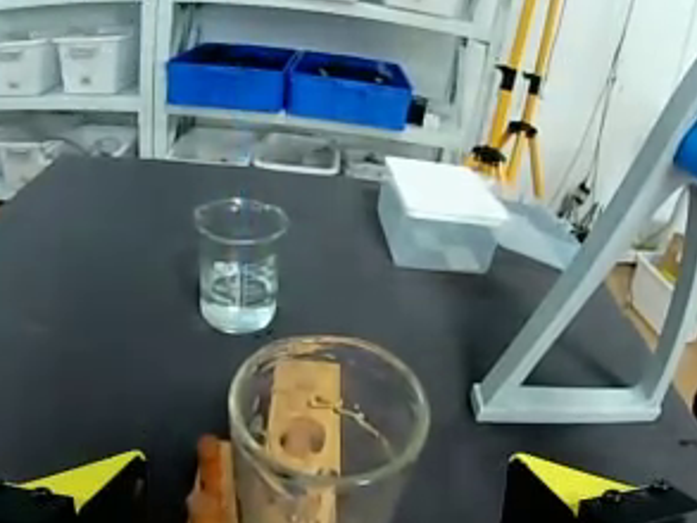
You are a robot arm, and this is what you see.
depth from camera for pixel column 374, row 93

Depth: 63.5 in.

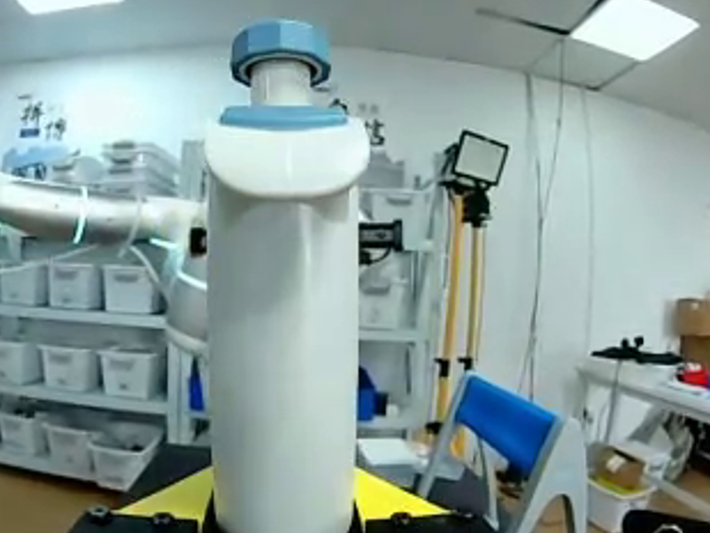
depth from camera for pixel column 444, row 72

Depth: 114.2 in.

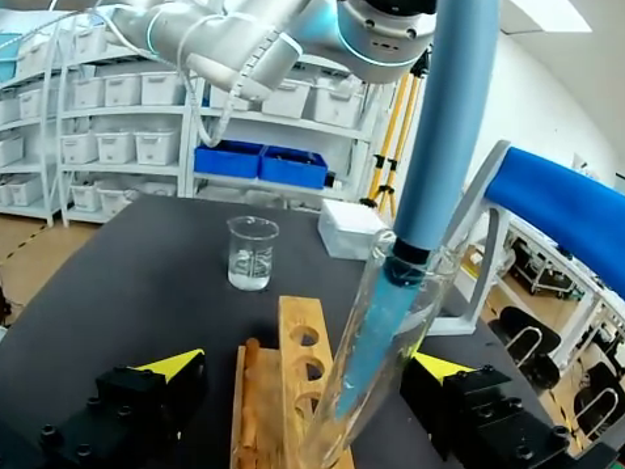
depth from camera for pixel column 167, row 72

Depth: 53.9 in.

